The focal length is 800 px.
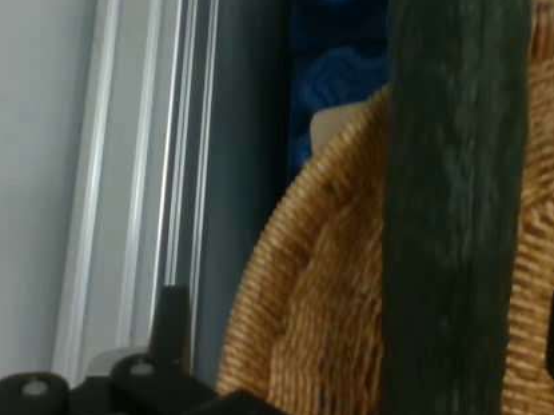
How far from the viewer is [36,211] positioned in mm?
436

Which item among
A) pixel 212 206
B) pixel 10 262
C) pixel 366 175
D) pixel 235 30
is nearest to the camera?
pixel 366 175

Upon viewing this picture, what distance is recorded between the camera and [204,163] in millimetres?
486

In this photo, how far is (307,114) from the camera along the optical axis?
0.610 metres

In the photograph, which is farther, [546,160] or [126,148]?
[126,148]

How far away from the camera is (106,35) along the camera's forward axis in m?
0.475

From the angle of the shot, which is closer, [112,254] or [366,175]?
[366,175]

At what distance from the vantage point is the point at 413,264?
8.95 inches

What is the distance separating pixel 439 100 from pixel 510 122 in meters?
0.020

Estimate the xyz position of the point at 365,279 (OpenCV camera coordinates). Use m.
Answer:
(0.032, 0.026, 0.299)

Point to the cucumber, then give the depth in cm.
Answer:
[451, 139], 21.9 cm

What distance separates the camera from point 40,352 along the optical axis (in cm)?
43.2

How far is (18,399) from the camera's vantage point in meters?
0.120

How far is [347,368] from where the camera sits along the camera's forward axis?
288mm

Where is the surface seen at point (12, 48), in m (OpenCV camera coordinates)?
(-0.142, -0.085, 0.425)

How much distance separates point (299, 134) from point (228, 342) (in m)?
0.376

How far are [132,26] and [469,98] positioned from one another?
304 millimetres

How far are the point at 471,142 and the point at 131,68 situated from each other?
0.292 m
